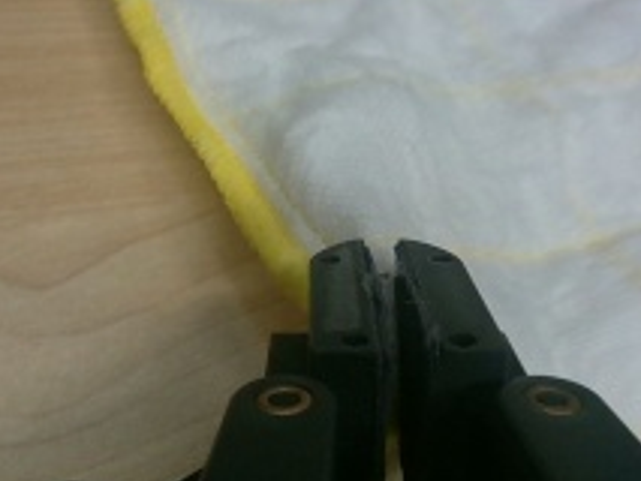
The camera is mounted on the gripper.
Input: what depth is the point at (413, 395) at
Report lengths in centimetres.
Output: ~8.3 centimetres
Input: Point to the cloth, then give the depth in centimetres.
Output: (585, 97), 18.0 centimetres
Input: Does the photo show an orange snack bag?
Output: No
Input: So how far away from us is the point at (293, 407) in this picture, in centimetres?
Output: ~7.3 centimetres
